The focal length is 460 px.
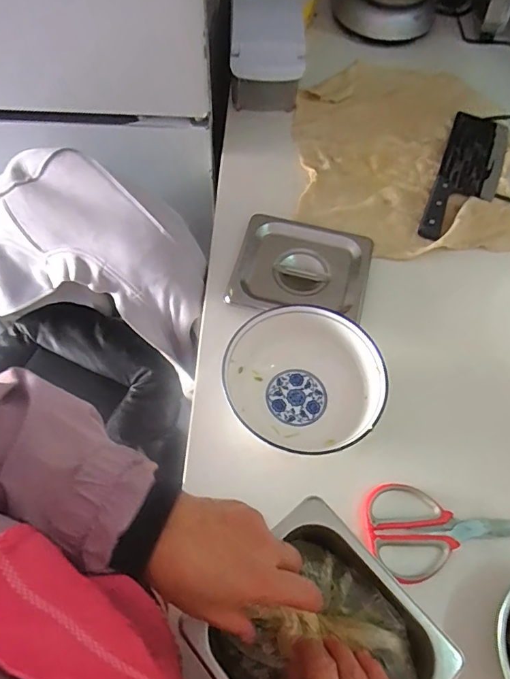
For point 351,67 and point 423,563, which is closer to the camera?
point 423,563

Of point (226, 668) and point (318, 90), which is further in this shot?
point (318, 90)

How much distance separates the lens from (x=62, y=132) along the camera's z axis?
28.24 inches

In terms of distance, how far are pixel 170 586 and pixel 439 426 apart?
0.38 metres

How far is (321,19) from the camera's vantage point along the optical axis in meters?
1.04

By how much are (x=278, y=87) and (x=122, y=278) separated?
17.02 inches

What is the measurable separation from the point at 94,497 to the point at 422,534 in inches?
13.77

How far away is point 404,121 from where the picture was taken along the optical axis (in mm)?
818

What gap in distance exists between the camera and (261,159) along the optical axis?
752 millimetres

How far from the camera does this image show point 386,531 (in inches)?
18.61

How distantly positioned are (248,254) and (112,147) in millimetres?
299

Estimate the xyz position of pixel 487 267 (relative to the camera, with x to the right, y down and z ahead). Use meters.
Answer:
(0.327, -0.100, 0.667)

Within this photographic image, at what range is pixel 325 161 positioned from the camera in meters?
0.76

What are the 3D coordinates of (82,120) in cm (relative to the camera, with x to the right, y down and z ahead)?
(-25.7, -32.2, 70.4)

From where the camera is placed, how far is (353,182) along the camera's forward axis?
74.0 cm

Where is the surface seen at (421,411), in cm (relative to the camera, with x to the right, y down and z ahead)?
(19.7, 8.6, 55.0)

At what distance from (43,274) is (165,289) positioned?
0.24 metres

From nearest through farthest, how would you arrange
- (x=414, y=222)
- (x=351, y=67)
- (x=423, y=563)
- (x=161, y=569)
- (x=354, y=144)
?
(x=161, y=569)
(x=423, y=563)
(x=414, y=222)
(x=354, y=144)
(x=351, y=67)

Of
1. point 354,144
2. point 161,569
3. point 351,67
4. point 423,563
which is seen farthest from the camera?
point 351,67

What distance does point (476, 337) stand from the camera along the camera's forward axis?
24.36 inches

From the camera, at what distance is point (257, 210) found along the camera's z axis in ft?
2.24

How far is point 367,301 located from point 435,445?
200 mm

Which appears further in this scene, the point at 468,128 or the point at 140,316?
the point at 468,128
